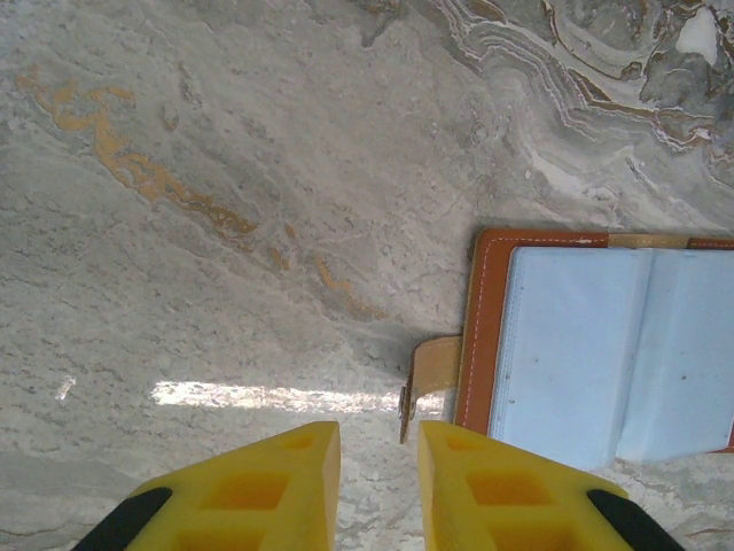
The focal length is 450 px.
how far behind the point at (482, 525), depth-wise, is the point at (257, 127) in centimeters? Round it. Return JSON.
Answer: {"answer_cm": 8}
I'd like to know the distance between the point at (257, 127) and the point at (655, 274). Answer in centimeters. Round it. Return JSON.
Answer: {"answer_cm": 16}
What depth does the camera see the point at (211, 99) at in centimeters? Round it. Return JSON.
Answer: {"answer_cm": 13}
Which object, the point at (587, 210) or the point at (322, 173), has more distance to the camera? Return JSON.
Answer: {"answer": "point at (587, 210)"}
Quick sanity check: the point at (655, 274) more than 9.7 cm out from the camera? Return JSON.
Answer: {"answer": true}
